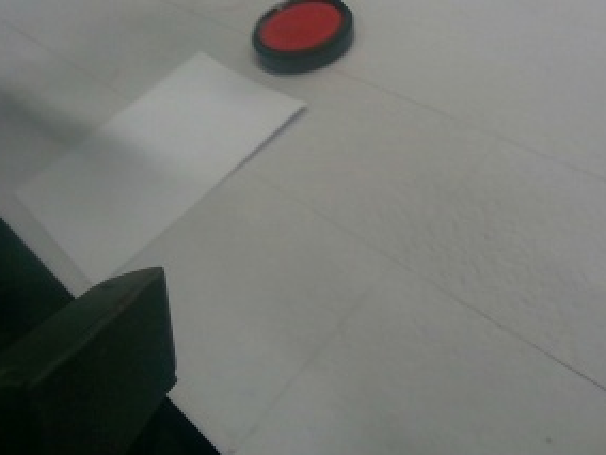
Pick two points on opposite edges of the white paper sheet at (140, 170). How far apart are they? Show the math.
Actual size ≈ 14.9 cm
Edge pixels: (56, 239), (249, 81)
Size in pixels = √((249 − 56)² + (239 − 81)²) = 249 px
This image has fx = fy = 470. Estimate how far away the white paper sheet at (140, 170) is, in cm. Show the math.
Depth = focal length × actual size ÷ size in pixels = 470 × 14.9 ÷ 249 = 28.1 cm
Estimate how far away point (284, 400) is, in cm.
18.6
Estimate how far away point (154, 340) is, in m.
0.09
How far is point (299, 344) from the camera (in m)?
0.20
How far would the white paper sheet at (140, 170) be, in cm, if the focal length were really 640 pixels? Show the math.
Depth = focal length × actual size ÷ size in pixels = 640 × 14.9 ÷ 249 = 38.3 cm
